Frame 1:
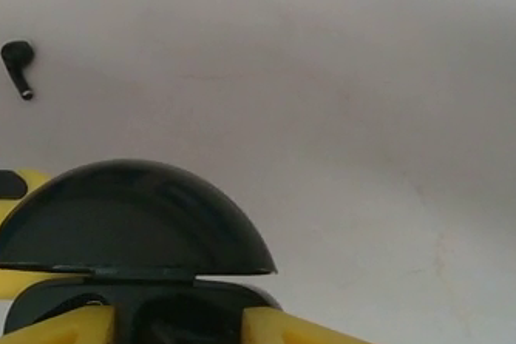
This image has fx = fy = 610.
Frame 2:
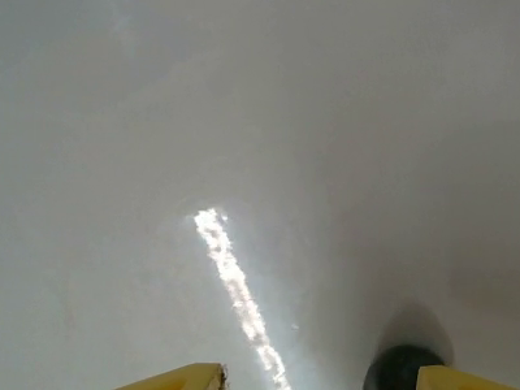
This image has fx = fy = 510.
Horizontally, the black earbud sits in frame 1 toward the left.
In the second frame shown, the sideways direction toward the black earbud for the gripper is right.
